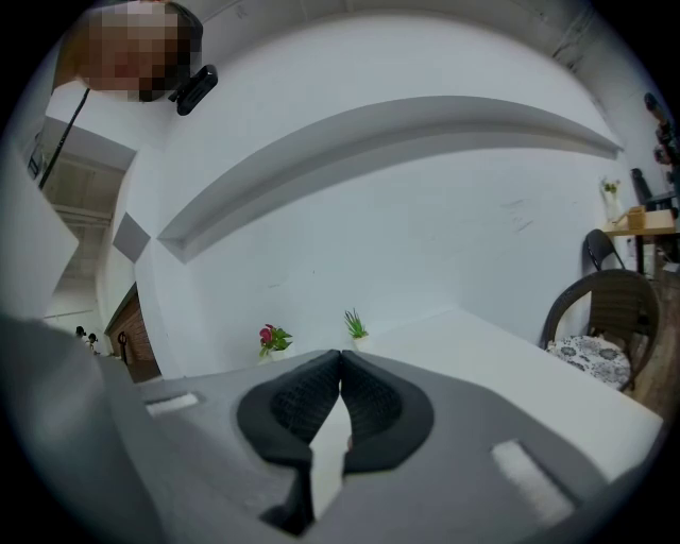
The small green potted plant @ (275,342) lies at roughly 0.49m from the camera.
